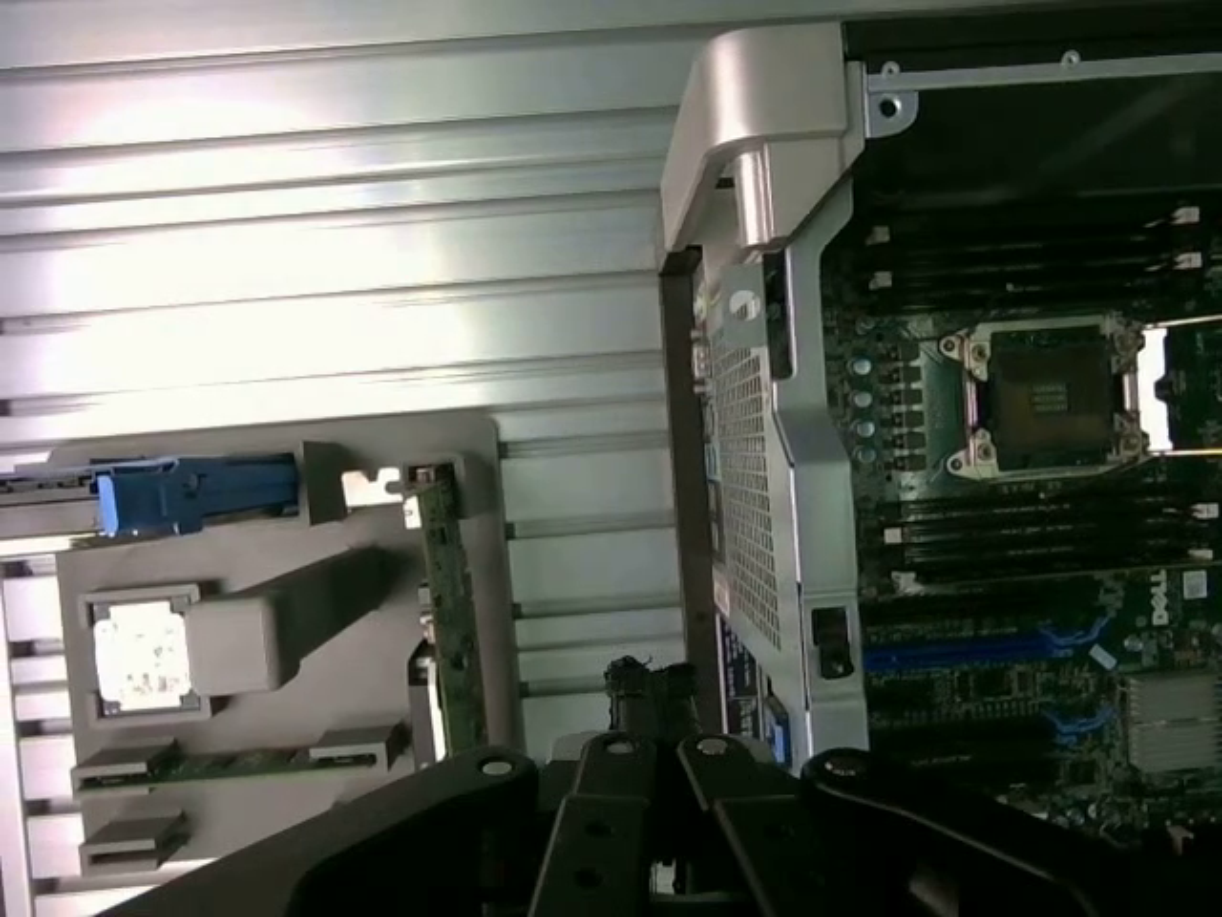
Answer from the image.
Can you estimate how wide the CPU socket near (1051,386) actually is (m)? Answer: 0.081 m
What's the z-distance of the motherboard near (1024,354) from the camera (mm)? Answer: 353 mm
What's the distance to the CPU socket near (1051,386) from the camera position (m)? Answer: 0.353 m
